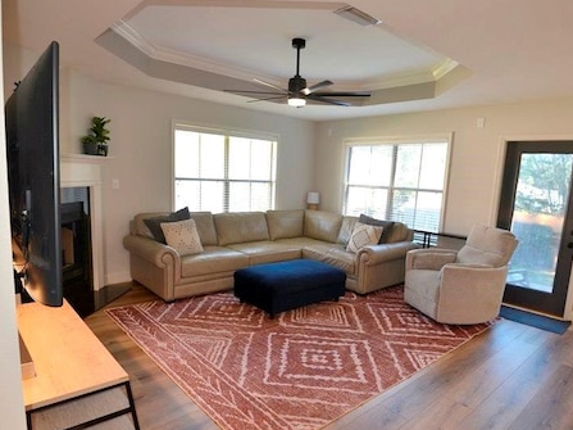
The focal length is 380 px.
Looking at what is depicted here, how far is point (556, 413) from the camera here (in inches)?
91.0

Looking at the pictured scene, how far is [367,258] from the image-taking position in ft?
14.4

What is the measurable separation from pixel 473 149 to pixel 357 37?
2.27m

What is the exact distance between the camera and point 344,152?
6233mm

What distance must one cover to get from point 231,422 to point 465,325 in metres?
2.61

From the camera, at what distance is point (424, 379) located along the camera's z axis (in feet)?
8.80

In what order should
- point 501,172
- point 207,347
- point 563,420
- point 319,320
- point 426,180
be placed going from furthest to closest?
point 426,180
point 501,172
point 319,320
point 207,347
point 563,420

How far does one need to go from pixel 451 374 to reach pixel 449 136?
318 cm

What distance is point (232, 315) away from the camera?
147 inches

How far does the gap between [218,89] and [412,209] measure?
3.08 meters

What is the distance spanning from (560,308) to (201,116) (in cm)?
493

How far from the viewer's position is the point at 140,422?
212 centimetres

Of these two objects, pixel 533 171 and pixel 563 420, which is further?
pixel 533 171

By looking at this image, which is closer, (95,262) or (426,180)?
(95,262)

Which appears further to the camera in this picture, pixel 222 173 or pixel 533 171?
pixel 222 173

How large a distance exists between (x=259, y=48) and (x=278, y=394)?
308 centimetres

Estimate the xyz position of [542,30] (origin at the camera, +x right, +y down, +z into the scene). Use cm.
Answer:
(156, -112, 232)

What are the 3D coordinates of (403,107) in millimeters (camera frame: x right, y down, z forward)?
(1510, -1377, 4929)

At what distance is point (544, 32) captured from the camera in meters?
2.36

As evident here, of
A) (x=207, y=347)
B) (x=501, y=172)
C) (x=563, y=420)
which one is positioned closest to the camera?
(x=563, y=420)

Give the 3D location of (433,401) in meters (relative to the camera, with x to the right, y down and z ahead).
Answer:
(0.98, 1.24, 2.41)

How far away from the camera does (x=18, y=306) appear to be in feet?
7.46

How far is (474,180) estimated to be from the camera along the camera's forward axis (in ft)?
15.3
